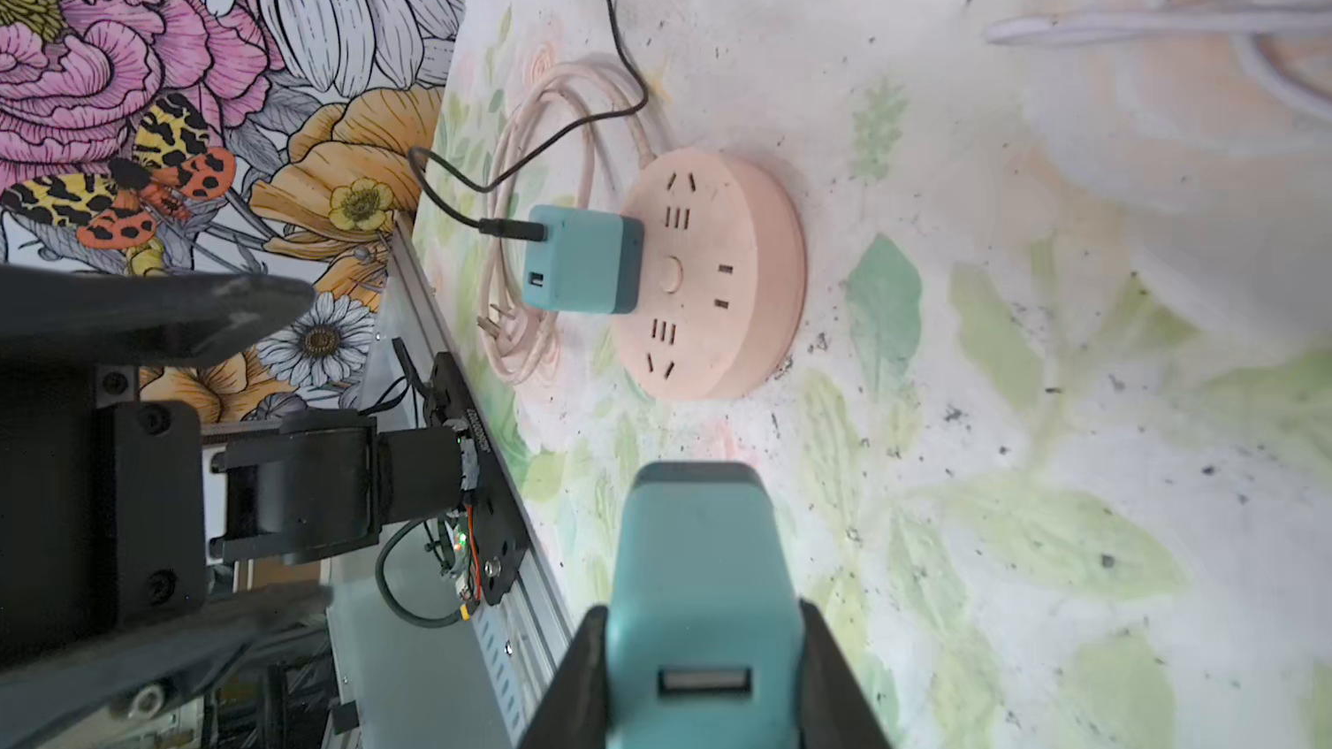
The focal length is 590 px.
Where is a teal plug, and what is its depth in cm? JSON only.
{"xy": [587, 257], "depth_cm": 24.9}
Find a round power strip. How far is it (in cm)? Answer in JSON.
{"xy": [704, 335], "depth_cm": 23.6}
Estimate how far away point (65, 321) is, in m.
0.12
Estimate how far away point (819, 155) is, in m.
0.23
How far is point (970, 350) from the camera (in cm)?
18.8
